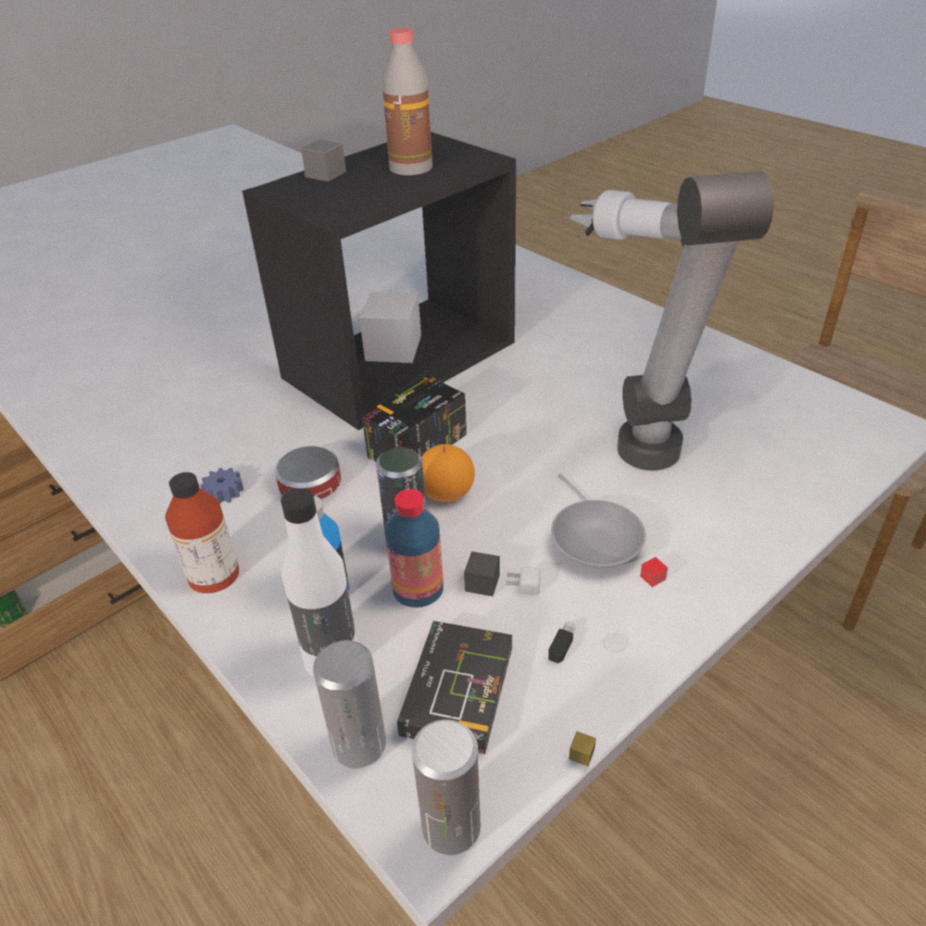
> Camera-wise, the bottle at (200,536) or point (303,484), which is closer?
The bottle at (200,536), it seems.
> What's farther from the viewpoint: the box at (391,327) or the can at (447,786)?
the box
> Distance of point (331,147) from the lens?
112.5 centimetres or so.
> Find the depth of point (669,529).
I'd say 102.7 centimetres.
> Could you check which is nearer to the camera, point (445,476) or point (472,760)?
Pretty sure it's point (472,760).
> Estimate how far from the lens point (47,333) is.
The camera is 145.2 centimetres from point (47,333).
